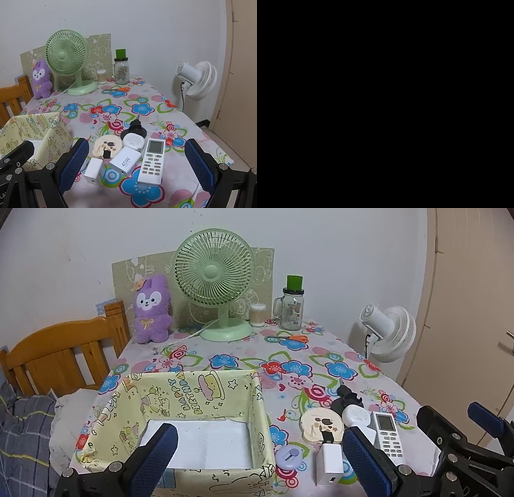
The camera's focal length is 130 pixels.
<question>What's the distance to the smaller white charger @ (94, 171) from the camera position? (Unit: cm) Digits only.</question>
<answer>20.2</answer>
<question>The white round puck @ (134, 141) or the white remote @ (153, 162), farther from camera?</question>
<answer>white round puck</answer>
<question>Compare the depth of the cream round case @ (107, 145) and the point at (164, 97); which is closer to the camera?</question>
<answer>cream round case @ (107, 145)</answer>
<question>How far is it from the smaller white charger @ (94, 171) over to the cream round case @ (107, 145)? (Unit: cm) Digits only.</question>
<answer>9.7</answer>
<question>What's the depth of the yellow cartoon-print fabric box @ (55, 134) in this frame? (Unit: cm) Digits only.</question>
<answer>22.8</answer>
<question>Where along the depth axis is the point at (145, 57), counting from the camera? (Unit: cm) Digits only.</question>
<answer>77.6</answer>
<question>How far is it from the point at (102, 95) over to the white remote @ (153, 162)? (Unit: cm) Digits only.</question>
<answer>40.0</answer>
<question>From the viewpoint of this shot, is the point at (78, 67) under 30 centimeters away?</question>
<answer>no</answer>
